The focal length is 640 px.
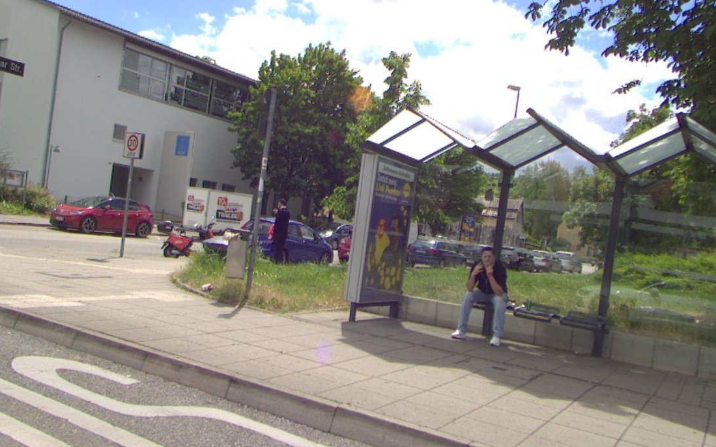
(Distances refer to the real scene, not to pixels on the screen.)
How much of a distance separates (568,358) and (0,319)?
6767mm

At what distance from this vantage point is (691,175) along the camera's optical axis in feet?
39.6

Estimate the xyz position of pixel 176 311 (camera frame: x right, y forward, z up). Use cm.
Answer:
(-232, 807, -108)

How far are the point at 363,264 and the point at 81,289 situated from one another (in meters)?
4.12

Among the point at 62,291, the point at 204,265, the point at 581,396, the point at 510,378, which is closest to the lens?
the point at 581,396

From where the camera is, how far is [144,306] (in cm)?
816

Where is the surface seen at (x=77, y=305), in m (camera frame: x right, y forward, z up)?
(-3.43, 7.63, -0.97)

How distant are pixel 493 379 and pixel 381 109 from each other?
1181 cm

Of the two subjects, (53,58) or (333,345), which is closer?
(333,345)

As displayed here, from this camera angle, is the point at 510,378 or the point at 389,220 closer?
the point at 510,378

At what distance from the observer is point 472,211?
64.6 m

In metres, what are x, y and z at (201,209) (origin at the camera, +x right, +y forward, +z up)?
(-7.46, 30.11, 0.64)

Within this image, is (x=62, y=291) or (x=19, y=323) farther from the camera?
(x=62, y=291)

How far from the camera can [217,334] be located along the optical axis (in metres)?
6.79

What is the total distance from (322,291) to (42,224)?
60.5ft

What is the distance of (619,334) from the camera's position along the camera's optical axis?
8.61 metres

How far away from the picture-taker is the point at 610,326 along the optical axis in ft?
28.8

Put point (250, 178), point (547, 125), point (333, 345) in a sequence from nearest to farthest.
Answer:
point (333, 345) < point (547, 125) < point (250, 178)

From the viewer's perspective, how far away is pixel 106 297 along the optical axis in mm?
8659

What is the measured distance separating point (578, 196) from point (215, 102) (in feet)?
82.5

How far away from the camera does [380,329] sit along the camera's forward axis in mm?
8794

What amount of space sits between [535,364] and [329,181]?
42790 millimetres

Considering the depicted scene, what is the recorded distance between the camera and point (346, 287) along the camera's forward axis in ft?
35.1
